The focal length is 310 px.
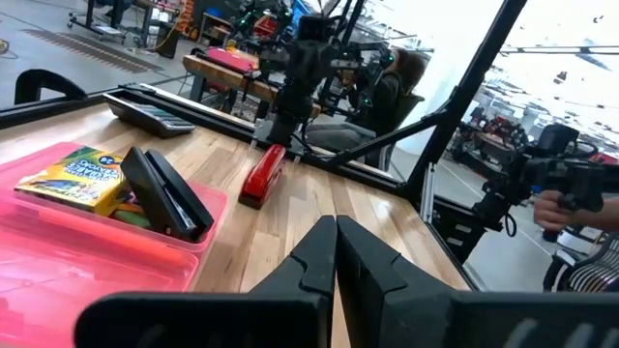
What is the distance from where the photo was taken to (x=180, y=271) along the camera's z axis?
1.042ft

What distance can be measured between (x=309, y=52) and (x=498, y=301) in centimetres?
59.4

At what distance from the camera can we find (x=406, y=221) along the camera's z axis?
672 mm

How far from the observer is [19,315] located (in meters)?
0.224

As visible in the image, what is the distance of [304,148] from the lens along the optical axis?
2.510 ft

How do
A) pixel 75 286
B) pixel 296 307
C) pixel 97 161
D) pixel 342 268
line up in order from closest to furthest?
pixel 296 307 → pixel 342 268 → pixel 75 286 → pixel 97 161

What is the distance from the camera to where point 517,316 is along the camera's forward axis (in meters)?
0.035

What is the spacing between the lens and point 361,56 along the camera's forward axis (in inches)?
23.39

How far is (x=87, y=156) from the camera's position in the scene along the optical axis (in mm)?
388

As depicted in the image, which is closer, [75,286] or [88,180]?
[75,286]

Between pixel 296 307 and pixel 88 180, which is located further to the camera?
pixel 88 180

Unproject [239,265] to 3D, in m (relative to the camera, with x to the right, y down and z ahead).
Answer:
(-0.082, 0.102, 0.358)

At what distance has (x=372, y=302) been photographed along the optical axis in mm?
66

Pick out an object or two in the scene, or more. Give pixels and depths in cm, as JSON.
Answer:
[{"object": "yellow-green crayon box", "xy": [83, 176], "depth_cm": 35.3}]

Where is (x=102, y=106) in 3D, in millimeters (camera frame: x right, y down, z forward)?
(-409, -136, 606)

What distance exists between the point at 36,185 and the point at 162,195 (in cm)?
12.5

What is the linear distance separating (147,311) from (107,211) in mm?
379

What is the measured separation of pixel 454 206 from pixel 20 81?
37.52 inches
